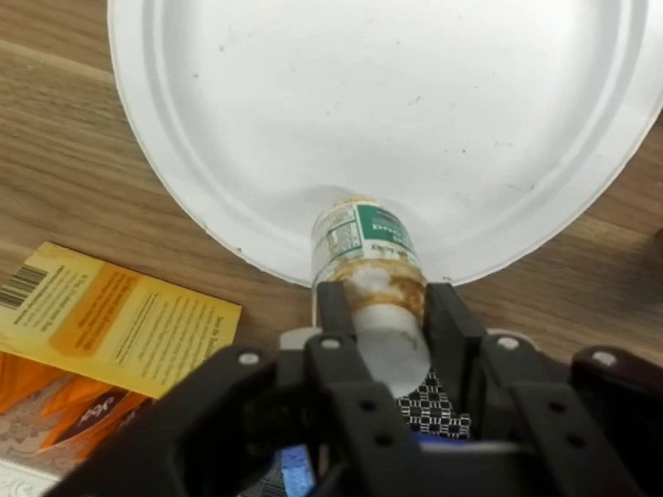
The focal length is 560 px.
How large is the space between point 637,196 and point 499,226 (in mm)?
63

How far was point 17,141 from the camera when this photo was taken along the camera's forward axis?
261 millimetres

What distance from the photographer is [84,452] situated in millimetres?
256

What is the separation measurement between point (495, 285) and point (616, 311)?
0.204 feet

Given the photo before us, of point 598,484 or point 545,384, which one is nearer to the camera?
point 598,484

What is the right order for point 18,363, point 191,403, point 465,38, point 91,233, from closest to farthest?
point 191,403 < point 465,38 < point 18,363 < point 91,233

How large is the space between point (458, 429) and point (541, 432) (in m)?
0.169

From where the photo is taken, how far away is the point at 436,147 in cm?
25.6

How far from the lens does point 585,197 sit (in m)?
0.246

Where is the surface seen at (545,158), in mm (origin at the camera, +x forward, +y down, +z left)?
(245, -38, -89)

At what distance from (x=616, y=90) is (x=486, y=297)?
0.376 ft

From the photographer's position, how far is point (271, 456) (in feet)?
0.398

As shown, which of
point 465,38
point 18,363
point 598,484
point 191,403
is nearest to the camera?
point 598,484

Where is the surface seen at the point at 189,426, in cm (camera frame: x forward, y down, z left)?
(9.6, 3.1, 2.5)

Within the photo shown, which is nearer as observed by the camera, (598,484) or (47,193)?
(598,484)

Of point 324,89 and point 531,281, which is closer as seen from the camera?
point 324,89

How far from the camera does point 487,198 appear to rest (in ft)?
0.867

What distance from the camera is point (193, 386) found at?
10.8 centimetres

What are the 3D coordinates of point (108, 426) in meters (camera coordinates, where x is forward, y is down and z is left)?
(0.250, 0.081, 0.102)

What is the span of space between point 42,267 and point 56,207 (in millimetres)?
32

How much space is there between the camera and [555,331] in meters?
0.303

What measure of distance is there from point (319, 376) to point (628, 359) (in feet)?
0.217

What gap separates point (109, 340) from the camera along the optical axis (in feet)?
0.803
